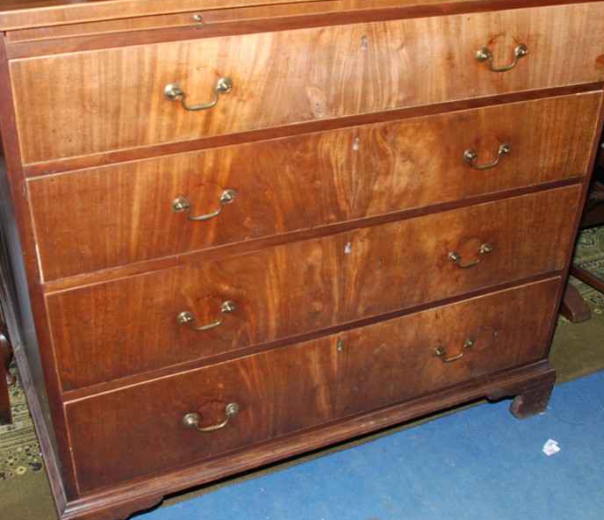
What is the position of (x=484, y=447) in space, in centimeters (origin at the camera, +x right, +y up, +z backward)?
(46, -47, -199)

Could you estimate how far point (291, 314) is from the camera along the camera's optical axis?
5.24ft

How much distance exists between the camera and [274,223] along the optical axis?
1471 mm

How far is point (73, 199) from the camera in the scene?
1.28 metres

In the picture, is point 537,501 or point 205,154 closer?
point 205,154

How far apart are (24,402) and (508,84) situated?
1.45 meters

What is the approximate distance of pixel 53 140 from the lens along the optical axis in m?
1.22

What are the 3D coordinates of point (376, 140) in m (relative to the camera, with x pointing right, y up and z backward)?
(0.14, 0.22, -1.47)

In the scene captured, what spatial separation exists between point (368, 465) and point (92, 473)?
676mm

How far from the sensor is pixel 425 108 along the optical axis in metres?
1.48

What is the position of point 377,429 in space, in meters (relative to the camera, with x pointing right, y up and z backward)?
(0.19, -0.41, -1.92)

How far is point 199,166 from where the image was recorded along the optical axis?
135cm

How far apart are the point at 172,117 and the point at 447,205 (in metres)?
0.63

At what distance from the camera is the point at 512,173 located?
1.65 meters

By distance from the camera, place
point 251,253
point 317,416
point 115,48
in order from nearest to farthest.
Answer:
point 115,48, point 251,253, point 317,416

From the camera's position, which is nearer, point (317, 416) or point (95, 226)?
point (95, 226)

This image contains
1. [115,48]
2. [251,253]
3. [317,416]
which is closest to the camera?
[115,48]

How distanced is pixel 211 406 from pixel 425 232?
1.88ft

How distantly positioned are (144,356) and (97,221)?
1.01 ft

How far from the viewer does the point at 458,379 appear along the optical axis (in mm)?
1923

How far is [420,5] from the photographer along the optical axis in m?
1.38

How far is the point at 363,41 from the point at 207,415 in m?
0.81

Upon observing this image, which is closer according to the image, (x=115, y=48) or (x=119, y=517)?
(x=115, y=48)
